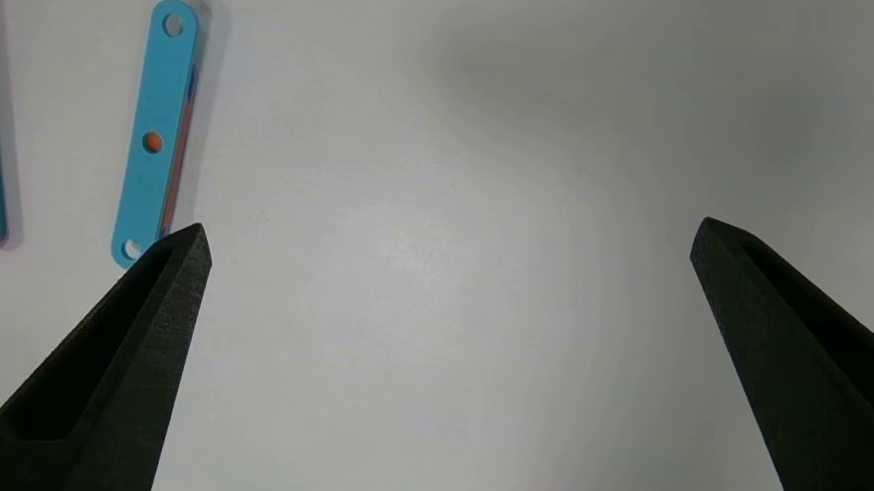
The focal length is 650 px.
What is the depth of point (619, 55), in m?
0.253
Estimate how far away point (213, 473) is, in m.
0.333
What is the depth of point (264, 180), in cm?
28.9
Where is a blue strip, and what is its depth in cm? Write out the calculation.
Pixel: (169, 51)
Endpoints: (132, 131), (181, 139)
Span in the image = √((181 − 132)² + (139 − 131)²) = 50 px
Physical span ≈ 2.2 cm
Depth = focal length × physical span / span in the image = 650 × 2.2 / 50 = 28.6 cm
